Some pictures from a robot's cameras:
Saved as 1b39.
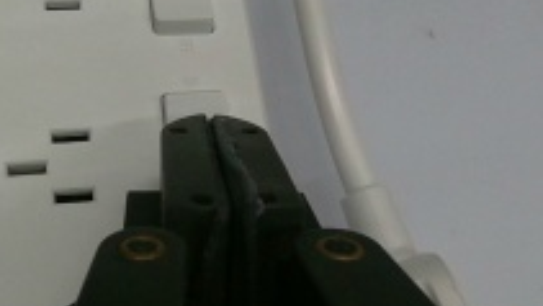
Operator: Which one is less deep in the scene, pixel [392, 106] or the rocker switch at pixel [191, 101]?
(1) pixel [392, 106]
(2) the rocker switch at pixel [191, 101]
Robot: (2)
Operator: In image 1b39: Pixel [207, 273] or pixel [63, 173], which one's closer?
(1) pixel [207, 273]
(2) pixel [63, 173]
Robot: (1)
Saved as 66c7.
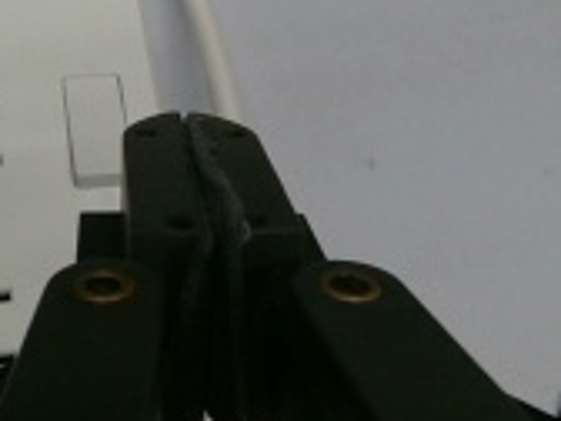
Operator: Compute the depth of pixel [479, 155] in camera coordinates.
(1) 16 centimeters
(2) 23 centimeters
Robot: (2)
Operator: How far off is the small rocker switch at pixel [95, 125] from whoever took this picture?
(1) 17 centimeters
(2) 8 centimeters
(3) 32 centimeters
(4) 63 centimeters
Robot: (1)
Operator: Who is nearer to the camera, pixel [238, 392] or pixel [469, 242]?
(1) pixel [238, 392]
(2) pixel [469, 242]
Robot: (1)
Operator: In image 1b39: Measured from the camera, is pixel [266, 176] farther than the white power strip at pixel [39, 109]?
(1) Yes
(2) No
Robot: (2)
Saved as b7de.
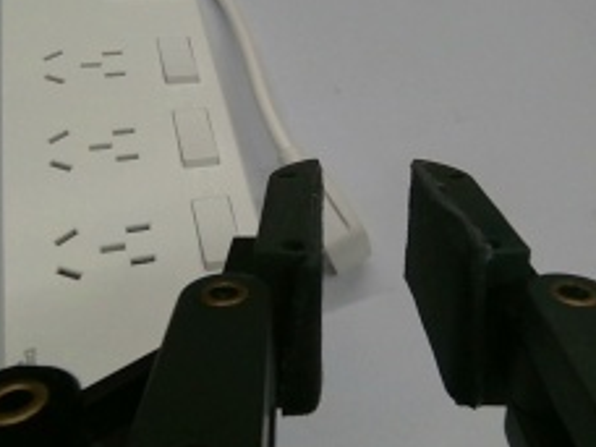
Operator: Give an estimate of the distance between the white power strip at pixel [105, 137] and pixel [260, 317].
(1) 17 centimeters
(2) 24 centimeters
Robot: (1)
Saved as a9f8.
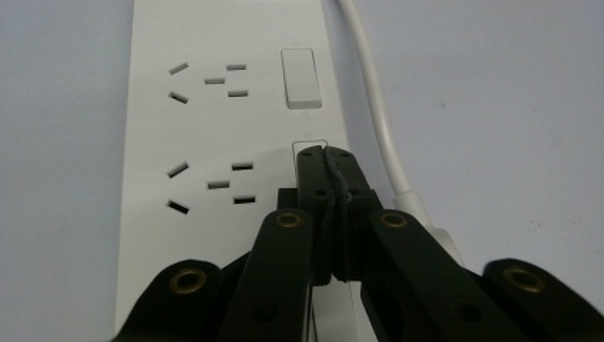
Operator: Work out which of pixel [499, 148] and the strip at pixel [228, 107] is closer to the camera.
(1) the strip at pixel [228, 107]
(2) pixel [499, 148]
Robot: (1)
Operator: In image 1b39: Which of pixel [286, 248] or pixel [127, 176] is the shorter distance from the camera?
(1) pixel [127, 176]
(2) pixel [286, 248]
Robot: (2)
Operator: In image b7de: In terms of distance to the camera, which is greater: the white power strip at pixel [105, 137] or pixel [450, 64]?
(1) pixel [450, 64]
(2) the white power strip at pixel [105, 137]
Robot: (1)
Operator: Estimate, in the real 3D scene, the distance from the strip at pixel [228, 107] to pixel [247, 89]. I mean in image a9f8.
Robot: 1 centimeter
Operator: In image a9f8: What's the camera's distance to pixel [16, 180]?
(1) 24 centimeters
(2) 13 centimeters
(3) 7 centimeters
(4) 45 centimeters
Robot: (2)
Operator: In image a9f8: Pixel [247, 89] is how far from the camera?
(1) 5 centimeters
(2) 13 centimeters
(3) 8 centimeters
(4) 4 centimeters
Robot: (2)
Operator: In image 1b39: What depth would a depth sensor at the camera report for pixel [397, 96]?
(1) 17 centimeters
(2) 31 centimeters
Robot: (1)
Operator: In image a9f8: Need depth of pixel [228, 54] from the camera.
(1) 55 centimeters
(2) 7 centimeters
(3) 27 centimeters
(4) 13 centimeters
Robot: (4)
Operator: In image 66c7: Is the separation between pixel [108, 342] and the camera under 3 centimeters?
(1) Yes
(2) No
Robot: (2)
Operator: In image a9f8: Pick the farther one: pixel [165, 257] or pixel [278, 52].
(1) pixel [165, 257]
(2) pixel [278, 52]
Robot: (2)
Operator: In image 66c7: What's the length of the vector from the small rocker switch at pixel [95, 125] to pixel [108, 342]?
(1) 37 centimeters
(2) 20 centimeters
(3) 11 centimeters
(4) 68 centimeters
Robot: (3)
